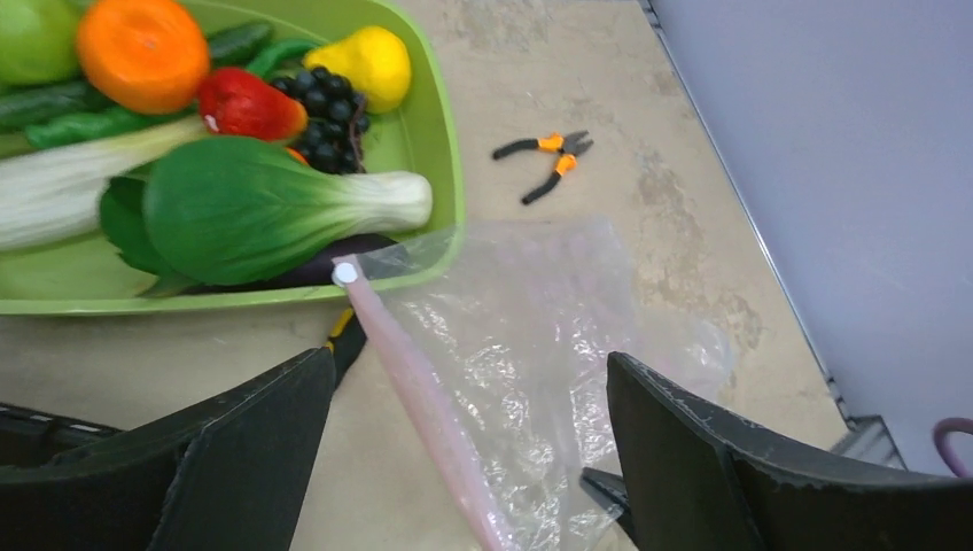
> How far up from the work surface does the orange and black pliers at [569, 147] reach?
0.6 inches
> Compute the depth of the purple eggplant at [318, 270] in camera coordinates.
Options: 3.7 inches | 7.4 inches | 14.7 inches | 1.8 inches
14.7 inches
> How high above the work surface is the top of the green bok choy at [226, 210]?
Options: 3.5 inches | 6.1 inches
6.1 inches
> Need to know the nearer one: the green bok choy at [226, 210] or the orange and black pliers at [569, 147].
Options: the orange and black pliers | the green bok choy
the green bok choy
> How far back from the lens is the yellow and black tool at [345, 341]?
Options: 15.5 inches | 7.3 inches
15.5 inches
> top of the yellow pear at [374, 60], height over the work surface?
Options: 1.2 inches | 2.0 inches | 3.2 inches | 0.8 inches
3.2 inches
